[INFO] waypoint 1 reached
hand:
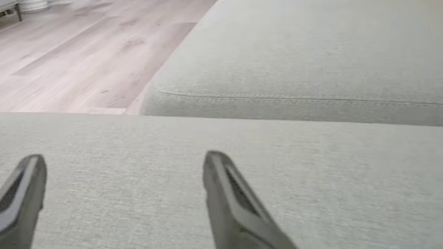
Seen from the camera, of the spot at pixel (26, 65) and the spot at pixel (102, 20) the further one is the spot at pixel (102, 20).
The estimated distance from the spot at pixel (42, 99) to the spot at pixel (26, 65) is 0.5 metres.
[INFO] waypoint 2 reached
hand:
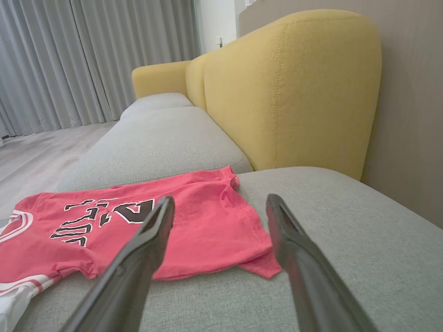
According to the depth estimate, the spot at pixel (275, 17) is 1.1 metres from the camera.
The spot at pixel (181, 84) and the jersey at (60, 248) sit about 2.6 metres from each other.
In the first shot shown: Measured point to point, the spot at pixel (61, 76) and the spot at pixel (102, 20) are 1.1 metres apart.
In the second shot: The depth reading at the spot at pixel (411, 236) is 0.3 metres.
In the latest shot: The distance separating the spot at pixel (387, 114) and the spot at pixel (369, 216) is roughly 0.4 metres.
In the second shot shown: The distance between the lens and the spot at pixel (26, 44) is 2.9 metres.
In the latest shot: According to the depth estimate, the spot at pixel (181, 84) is 2.7 metres from the camera.
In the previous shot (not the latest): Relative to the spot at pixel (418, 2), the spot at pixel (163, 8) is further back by 1.9 metres.
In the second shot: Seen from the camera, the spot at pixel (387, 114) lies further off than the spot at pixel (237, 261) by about 0.4 metres.
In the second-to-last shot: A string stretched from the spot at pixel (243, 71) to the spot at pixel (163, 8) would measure 2.3 metres.
